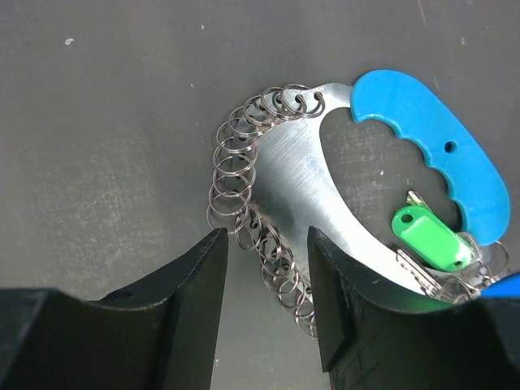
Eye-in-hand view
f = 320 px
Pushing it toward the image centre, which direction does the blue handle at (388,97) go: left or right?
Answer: left
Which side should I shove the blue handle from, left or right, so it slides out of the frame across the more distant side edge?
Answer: right
